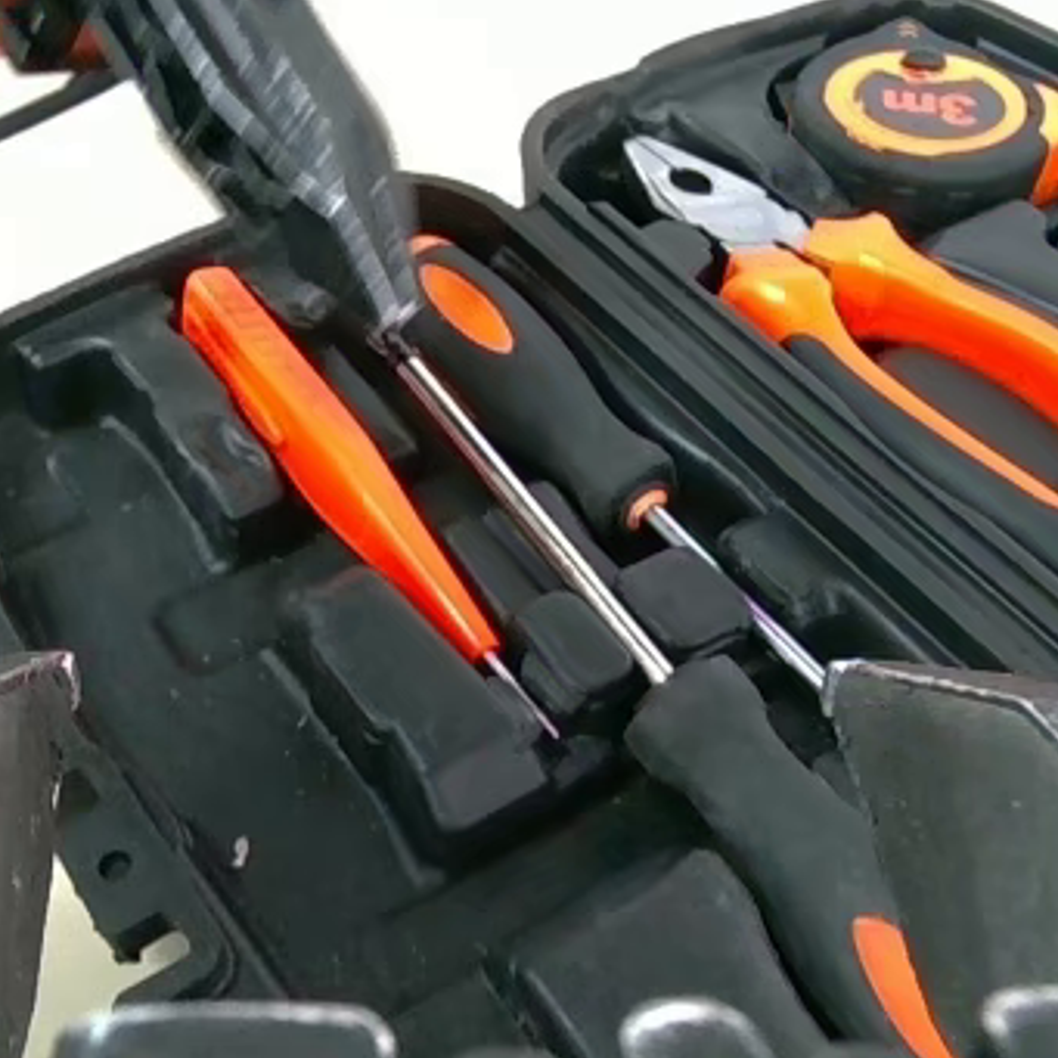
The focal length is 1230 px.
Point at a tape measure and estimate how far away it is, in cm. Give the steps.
Pixel: (923, 128)
Endpoints: (802, 72), (1053, 194)
Span in pixels = sqrt((1053 - 802)**2 + (194 - 72)**2) = 279 px
True span ~ 6.4 cm
Depth = focal length * true span / span in pixels = 1230 * 6.4 / 279 = 28.2 cm
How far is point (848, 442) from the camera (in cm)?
21.8
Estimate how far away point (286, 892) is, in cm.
19.3
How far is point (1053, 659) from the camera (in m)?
0.191
